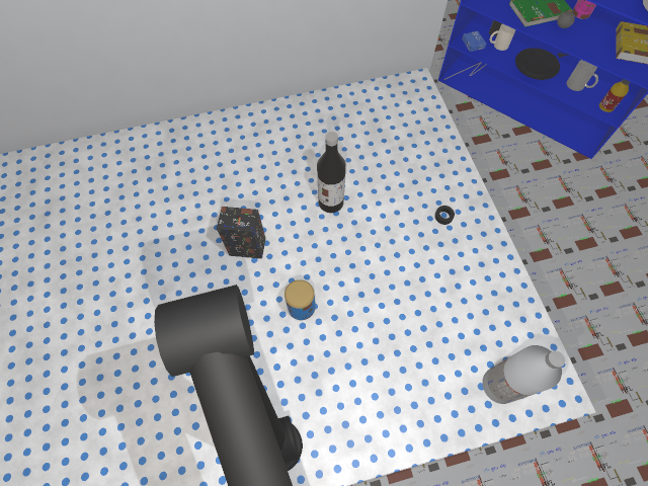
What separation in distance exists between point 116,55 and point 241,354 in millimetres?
1068

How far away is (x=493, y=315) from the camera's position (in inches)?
47.60

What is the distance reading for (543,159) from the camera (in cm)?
218.2

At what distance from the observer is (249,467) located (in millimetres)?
503

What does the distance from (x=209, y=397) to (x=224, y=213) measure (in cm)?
70.0

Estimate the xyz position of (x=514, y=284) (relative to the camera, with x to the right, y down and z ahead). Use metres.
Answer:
(0.518, 0.111, 1.247)

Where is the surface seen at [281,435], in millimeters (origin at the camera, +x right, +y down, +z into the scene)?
(-81, 372, 886)

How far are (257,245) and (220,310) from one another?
0.689 metres

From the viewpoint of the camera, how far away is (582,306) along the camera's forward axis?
1865 mm

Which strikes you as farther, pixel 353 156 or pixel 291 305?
pixel 353 156

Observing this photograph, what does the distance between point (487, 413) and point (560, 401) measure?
0.183 meters

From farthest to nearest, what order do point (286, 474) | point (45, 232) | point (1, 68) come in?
point (45, 232)
point (1, 68)
point (286, 474)

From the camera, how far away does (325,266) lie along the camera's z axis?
50.14 inches

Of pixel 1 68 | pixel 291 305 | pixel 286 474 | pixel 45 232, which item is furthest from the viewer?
pixel 45 232

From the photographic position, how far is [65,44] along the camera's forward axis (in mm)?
1185

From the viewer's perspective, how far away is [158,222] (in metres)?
1.339

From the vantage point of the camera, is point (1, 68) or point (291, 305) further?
point (1, 68)

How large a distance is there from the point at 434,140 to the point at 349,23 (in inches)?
17.16

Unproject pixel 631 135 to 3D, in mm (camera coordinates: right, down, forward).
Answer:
(1499, -526, 2240)

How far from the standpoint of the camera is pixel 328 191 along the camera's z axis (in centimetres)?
124.5

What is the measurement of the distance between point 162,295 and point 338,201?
547 millimetres

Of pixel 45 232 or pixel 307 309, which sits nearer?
pixel 307 309

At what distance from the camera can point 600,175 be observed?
2139 millimetres
